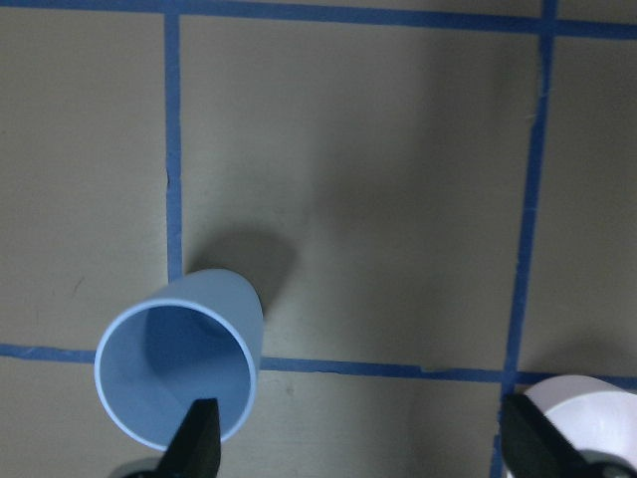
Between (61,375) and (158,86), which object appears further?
(61,375)

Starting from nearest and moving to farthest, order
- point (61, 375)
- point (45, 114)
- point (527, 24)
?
1. point (527, 24)
2. point (45, 114)
3. point (61, 375)

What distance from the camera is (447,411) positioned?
1.227 feet

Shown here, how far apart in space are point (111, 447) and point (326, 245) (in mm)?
251

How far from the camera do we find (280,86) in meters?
0.32

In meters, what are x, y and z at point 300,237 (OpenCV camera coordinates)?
(-0.020, 0.000, 0.344)

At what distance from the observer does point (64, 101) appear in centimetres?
32.3

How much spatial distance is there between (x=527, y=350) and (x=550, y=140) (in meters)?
0.16

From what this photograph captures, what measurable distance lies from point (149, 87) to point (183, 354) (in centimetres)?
18.7

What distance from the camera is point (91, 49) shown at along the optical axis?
315 millimetres

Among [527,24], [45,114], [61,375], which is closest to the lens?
[527,24]

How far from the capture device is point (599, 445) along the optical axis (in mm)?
351

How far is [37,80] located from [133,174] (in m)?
0.09

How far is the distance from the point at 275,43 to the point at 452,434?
1.077ft

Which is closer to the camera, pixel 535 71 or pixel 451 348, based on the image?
pixel 535 71

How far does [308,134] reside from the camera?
326 millimetres

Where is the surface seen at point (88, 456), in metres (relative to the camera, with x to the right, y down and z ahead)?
(-0.200, 0.184, 0.389)

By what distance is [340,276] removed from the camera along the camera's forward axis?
0.35m

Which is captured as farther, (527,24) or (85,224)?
(85,224)

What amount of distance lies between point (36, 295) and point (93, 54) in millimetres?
185

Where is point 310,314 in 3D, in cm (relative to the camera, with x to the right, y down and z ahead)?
(-1.3, 5.9, 35.7)

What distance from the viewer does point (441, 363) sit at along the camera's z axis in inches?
14.33

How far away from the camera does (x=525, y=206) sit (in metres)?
0.33
